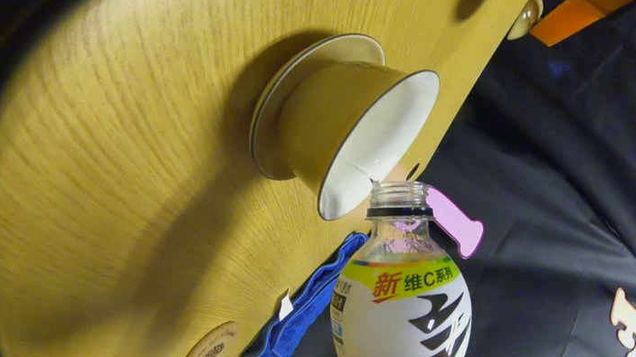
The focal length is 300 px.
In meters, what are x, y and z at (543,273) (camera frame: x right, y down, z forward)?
(0.702, 0.320, 0.663)

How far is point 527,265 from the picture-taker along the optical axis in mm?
688

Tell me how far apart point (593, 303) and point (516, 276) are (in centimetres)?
38.6

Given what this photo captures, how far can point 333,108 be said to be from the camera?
4.08 inches

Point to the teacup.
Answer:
(345, 136)

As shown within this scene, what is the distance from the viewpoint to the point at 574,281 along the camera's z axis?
0.630m

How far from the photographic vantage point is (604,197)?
60.2 centimetres

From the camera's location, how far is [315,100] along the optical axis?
109mm

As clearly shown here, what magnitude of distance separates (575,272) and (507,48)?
0.942m

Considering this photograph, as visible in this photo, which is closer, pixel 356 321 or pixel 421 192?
pixel 356 321

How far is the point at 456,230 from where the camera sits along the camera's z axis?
2.536 ft

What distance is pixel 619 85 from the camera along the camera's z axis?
518 millimetres

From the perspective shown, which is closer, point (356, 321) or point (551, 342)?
point (356, 321)

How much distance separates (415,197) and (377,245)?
0.030 m

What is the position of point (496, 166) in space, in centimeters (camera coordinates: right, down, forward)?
(59.2, -6.9, 85.3)

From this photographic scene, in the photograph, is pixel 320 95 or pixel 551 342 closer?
pixel 320 95

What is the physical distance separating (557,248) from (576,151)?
0.401 m

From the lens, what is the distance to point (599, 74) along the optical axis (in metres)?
0.561
